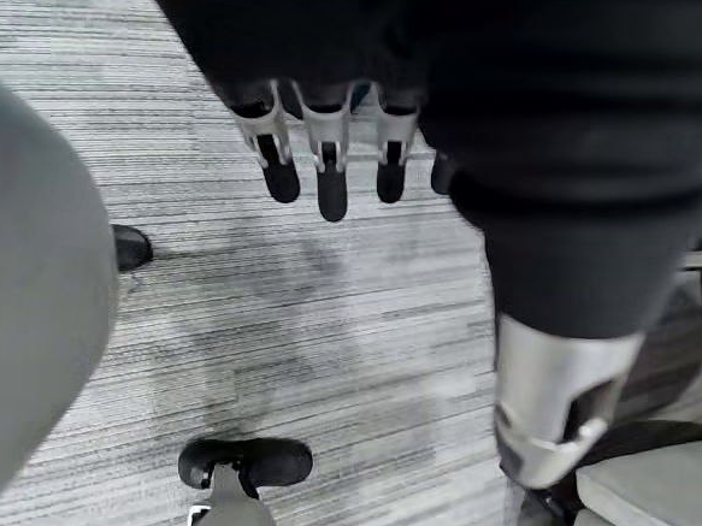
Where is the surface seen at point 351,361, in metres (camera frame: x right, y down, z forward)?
(0.001, 0.166, 0.608)

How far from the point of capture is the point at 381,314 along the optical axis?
630 mm

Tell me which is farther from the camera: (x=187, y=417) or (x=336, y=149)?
(x=187, y=417)

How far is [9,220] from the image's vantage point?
0.492ft

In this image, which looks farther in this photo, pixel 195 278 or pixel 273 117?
pixel 195 278

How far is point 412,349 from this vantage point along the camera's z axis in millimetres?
643

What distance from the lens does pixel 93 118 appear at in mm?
524

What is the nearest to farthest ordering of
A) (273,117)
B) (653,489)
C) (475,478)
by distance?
1. (273,117)
2. (653,489)
3. (475,478)

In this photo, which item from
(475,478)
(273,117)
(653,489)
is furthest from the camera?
(475,478)

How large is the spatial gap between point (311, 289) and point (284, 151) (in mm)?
452

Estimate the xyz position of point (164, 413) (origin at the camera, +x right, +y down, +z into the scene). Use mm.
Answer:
(-264, 214, 525)

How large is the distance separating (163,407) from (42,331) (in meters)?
0.427

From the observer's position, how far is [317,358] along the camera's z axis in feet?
1.945

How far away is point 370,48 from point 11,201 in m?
0.166

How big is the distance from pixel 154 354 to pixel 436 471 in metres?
0.510

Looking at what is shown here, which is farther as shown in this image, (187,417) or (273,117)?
(187,417)

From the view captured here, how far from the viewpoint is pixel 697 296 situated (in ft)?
2.754

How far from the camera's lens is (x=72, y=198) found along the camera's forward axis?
183 mm

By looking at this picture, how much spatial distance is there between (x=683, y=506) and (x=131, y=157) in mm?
882

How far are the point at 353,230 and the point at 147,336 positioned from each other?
34.5 centimetres

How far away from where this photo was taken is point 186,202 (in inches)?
21.67

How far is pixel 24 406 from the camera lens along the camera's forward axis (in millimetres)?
157

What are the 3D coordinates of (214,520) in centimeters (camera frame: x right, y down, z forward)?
(-13.7, 26.1, 36.8)
